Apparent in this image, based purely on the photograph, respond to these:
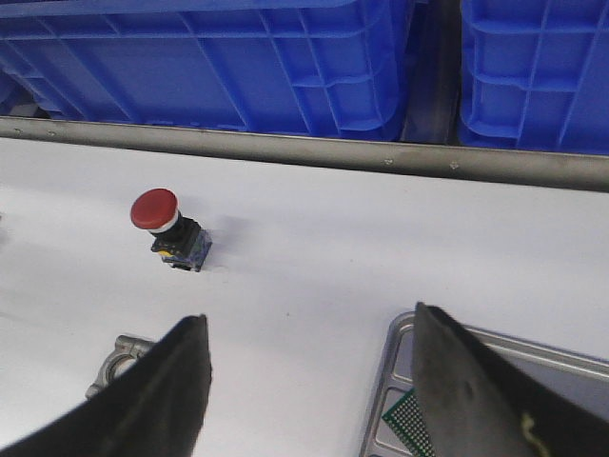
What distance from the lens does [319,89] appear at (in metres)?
0.379

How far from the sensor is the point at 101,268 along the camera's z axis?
1.455 feet

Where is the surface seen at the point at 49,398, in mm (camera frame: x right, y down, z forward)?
(-201, 144, 377)

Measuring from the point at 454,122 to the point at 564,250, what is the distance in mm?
134

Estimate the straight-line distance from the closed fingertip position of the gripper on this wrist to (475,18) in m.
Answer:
0.254

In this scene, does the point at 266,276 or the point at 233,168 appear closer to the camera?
the point at 266,276

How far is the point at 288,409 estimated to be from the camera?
1.086 feet

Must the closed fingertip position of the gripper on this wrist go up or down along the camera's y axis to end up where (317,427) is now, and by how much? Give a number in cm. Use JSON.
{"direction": "down", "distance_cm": 11.0}

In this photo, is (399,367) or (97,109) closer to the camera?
(399,367)

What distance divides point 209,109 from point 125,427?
1.354ft

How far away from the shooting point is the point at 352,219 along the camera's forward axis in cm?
41.2

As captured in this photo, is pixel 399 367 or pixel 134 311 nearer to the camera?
pixel 399 367

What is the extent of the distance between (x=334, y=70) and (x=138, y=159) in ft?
0.881

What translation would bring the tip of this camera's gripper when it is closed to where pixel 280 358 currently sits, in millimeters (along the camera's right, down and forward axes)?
(-19, 74, 237)

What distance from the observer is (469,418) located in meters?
0.082

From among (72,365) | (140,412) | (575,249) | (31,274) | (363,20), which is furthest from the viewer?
(31,274)

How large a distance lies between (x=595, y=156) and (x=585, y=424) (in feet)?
1.139

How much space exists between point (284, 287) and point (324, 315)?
0.043 m

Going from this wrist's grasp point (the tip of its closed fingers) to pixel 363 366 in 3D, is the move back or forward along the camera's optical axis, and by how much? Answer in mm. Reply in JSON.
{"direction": "forward", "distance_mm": 221}

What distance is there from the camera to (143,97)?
1.539 feet

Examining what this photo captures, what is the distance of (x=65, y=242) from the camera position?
474 millimetres

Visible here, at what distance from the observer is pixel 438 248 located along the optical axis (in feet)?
1.239

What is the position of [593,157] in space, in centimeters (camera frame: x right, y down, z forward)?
(21.9, -4.5, 35.5)

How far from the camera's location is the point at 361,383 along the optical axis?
13.01 inches

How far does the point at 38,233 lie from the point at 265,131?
259mm

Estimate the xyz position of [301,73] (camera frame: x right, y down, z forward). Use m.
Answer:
(0.000, -0.113, 0.368)

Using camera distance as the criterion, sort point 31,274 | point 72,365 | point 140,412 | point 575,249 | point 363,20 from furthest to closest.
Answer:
point 31,274, point 72,365, point 575,249, point 363,20, point 140,412
